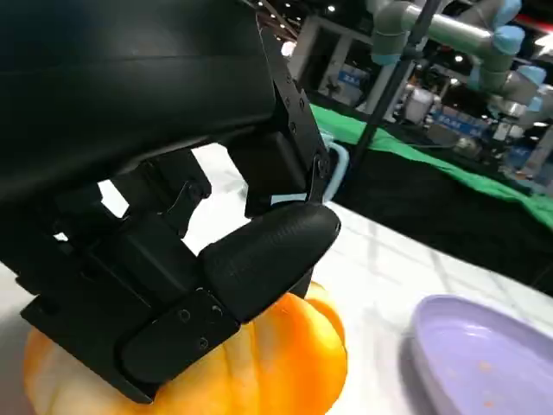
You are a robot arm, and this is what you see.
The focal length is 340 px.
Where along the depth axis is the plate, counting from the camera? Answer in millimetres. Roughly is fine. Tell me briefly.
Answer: The plate has a depth from the camera of 234 millimetres.
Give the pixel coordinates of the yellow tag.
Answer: This photo doesn't show any yellow tag.
